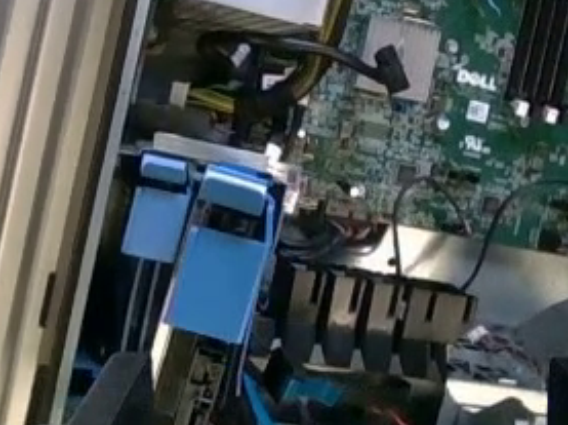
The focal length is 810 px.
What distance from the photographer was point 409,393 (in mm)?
411

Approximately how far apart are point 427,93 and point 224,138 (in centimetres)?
12.8

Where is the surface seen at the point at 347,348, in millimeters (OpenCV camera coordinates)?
(31, 66, 404)

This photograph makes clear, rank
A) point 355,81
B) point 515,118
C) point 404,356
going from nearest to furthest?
1. point 404,356
2. point 355,81
3. point 515,118

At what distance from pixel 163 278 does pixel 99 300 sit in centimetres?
2.8

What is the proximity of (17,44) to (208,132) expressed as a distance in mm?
127

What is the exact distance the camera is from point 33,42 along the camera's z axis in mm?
437

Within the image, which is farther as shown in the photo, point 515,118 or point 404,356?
point 515,118

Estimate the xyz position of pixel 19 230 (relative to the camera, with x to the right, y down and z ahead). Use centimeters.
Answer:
(-14.8, 1.0, 45.3)

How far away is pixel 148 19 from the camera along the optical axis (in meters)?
0.287

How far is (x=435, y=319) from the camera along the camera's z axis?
1.363 ft

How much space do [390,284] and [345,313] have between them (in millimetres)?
27

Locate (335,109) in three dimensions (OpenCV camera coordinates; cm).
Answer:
(3.0, -5.9, 46.2)

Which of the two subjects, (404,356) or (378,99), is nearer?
(404,356)

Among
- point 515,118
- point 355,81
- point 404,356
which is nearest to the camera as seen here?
point 404,356

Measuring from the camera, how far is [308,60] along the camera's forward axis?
376mm

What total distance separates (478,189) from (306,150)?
112 millimetres

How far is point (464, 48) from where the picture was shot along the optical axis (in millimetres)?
474

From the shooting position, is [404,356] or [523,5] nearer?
[404,356]

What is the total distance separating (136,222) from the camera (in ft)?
1.002

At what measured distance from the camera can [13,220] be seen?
451 millimetres

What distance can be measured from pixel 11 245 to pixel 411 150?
23.6cm

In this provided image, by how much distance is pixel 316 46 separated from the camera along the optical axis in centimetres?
36.5
